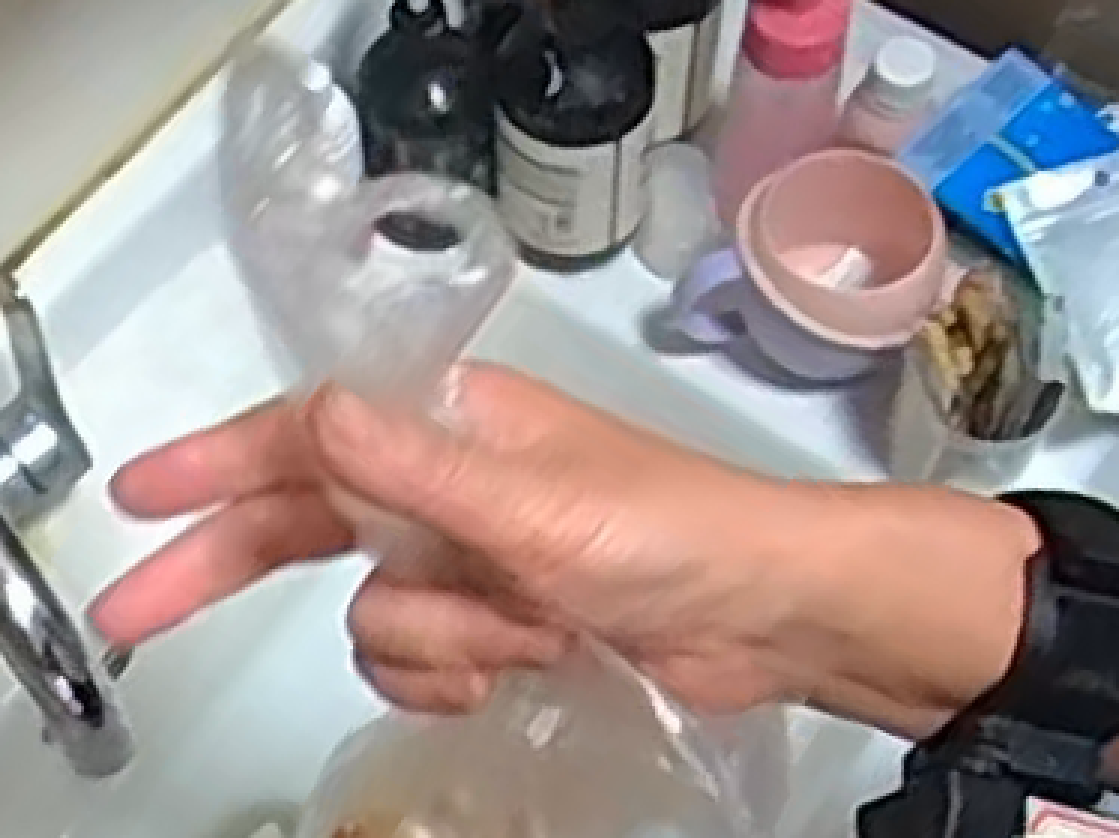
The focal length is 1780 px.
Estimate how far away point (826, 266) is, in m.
0.774
